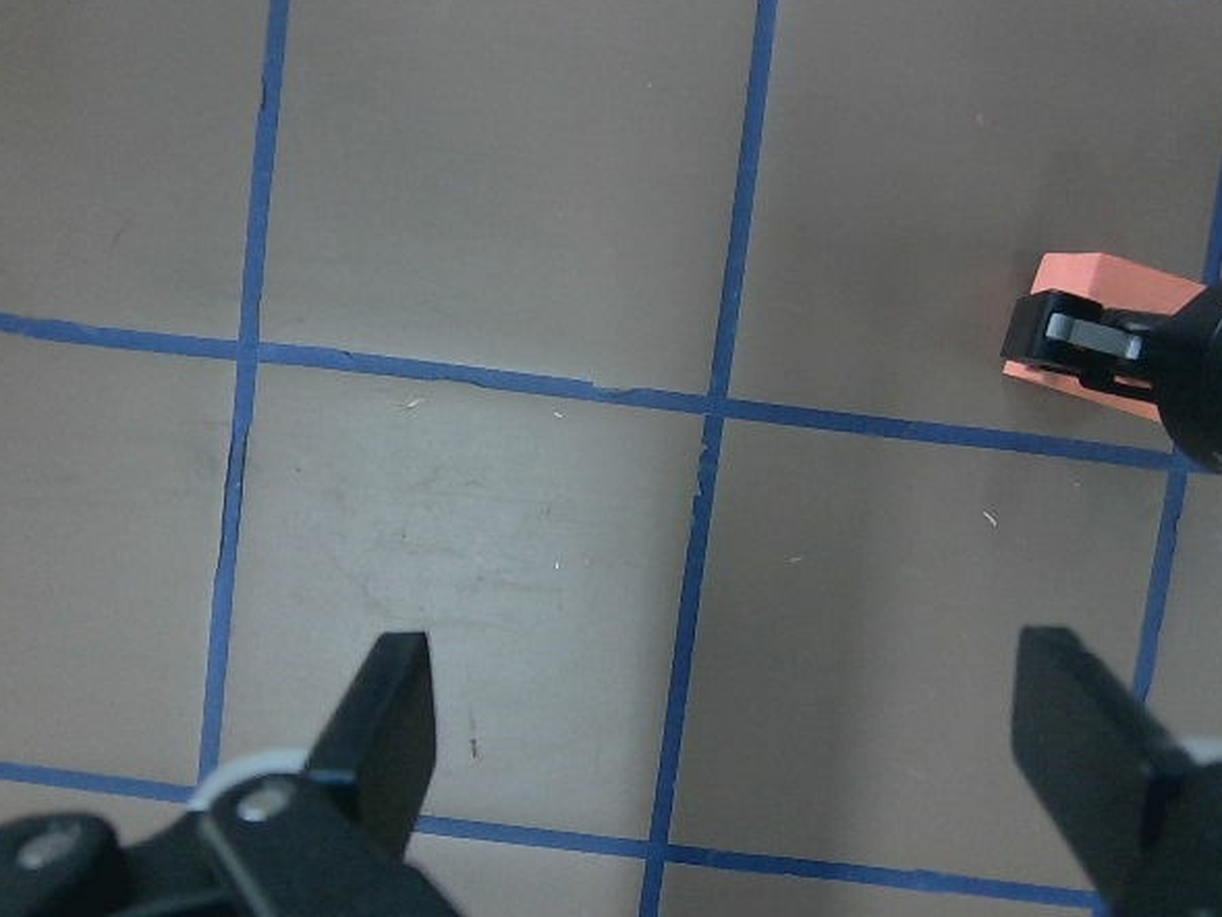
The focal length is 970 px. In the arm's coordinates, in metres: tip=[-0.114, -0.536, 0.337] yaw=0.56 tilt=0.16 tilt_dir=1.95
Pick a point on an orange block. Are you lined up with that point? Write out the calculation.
Orange block: pixel (1117, 283)
Going straight down, the gripper lands at: (673, 456)
Error right in the picture ≈ 0.196 m
Error up in the picture ≈ 0.079 m
Picture right, in the arm's axes = (cos(yaw), sin(yaw)) = (cos(0.56), sin(0.56)) = (0.847, 0.531)
Picture up, in the arm's axes = (-sin(yaw), cos(yaw)) = (-0.531, 0.847)
Move = error right · picture right + error up · picture up = 0.196 · (0.847, 0.531) + 0.079 · (-0.531, 0.847) = (0.124, 0.171) m
Target = tip + move = (-0.114, -0.536) + (0.124, 0.171) = (0.010, -0.365) m
Distance to move = √(0.124² + 0.171²) = 0.211 m
Lined up (within 0.02 m)? 0.211 ≥ 0.02, so no
